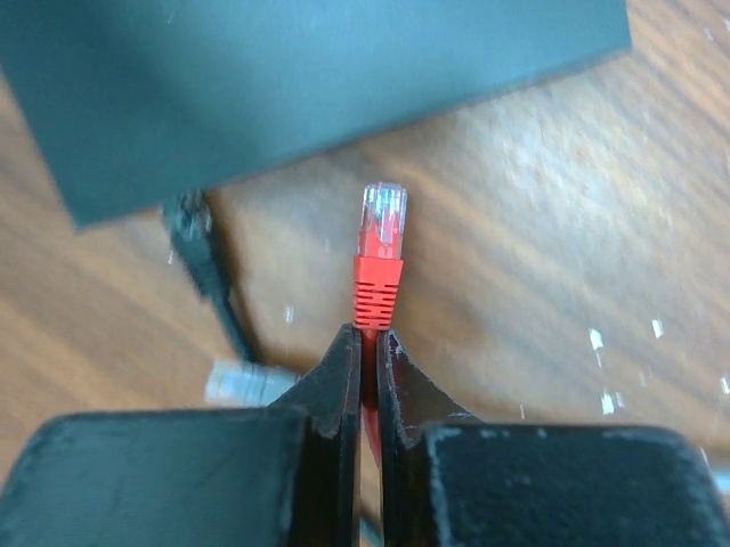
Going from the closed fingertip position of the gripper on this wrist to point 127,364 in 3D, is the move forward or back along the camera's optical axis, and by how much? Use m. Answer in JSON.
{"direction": "forward", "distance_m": 0.024}

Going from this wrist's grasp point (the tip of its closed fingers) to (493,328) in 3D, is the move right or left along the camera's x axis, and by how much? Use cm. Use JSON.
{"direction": "right", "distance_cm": 4.2}

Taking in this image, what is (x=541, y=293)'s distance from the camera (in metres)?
0.15

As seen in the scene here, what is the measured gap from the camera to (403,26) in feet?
0.35

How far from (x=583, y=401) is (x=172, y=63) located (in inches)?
6.51

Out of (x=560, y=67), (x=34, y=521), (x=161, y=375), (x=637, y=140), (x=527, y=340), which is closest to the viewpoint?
(x=34, y=521)

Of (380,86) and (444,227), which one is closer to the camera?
(380,86)

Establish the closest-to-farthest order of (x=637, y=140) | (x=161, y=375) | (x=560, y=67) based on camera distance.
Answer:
(x=560, y=67)
(x=637, y=140)
(x=161, y=375)

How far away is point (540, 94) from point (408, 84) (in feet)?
0.15

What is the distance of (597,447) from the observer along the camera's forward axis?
0.03 meters

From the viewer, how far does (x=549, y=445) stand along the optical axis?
1.29 inches

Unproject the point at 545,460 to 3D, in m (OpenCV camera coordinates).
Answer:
(0.012, 0.013, 0.032)

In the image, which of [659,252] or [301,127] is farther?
[659,252]

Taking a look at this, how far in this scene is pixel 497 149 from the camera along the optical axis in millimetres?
136

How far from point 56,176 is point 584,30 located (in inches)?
5.72

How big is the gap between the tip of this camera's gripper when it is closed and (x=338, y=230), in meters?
0.04

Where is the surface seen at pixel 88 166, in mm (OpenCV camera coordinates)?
(-81, -32, 126)

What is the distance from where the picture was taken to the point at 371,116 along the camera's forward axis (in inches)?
4.46

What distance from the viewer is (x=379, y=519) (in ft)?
0.60

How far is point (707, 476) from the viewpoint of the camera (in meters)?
0.03

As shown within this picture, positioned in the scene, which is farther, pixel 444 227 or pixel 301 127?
pixel 444 227

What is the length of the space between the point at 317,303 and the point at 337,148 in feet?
0.17

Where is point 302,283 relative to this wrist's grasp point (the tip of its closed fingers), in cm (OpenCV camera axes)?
(-2.3, -1.7, 0.6)

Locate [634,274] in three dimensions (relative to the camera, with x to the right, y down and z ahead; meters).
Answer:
(0.083, -0.002, 0.142)

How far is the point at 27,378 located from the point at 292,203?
0.447 ft

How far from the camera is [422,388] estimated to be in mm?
94

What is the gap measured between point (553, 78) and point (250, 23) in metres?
0.09
